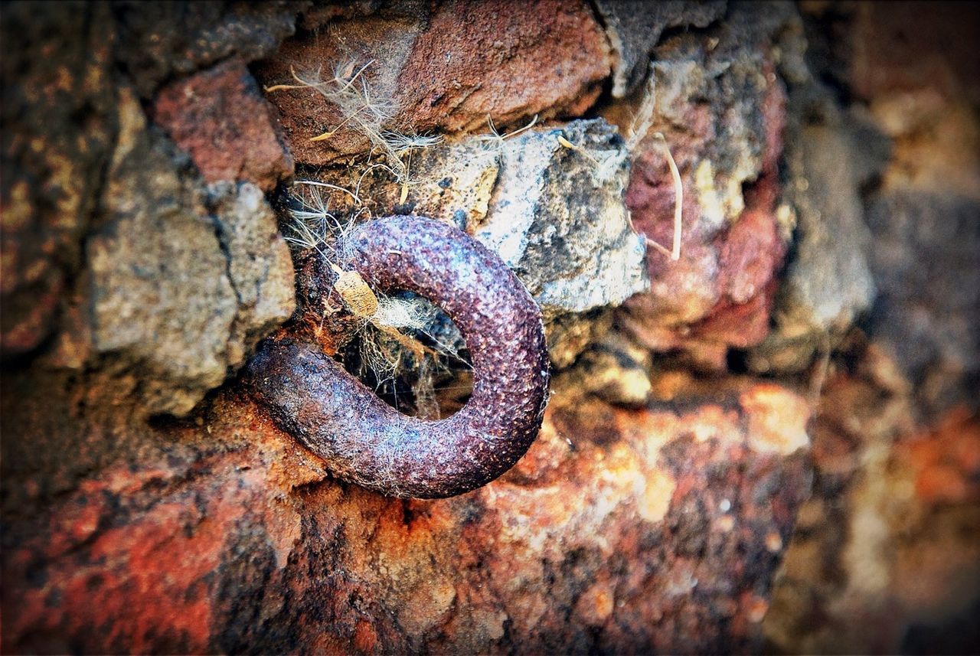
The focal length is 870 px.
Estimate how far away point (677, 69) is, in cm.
28.6
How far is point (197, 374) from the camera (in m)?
0.224
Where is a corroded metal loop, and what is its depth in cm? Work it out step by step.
Position in the image: (384, 428)
Edge pixels: (328, 463), (514, 275)
Span in pixels = sqrt((514 - 328)**2 + (463 - 275)**2) = 264 px
Actual span ~ 7.0 cm
Distance from the camera = focal length * actual span / span in pixels = 870 * 7.0 / 264 = 23.1 cm
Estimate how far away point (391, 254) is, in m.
0.233
